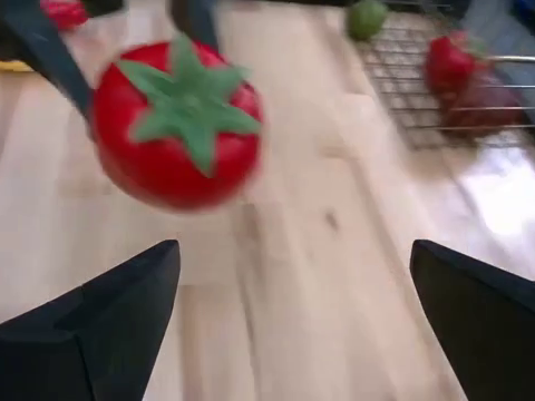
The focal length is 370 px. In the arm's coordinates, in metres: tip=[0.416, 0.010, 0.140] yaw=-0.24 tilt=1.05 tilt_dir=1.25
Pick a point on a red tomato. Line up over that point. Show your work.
Red tomato: at (152, 168)
Spot straight below the gripper: (254, 379)
Offset right in the image ≈ -0.052 m
Offset up in the image ≈ 0.033 m
Image right, in the arm's axes = (cos(yaw), sin(yaw)) = (cos(-0.24), sin(-0.24)) = (0.971, -0.238)
Image up, in the arm's axes = (-sin(yaw), cos(yaw)) = (0.238, 0.971)
Move = offset right × image right + offset up × image up = -0.052 × (0.971, -0.238) + 0.033 × (0.238, 0.971) = (-0.043, 0.044) m
Target = tip + move = (0.416, 0.010) + (-0.043, 0.044) = (0.373, 0.054) m
Distance to move = √((-0.043)² + 0.044²) = 0.062 m
Lined up before moving (within 0.02 m)? 0.062 ≥ 0.02, so no
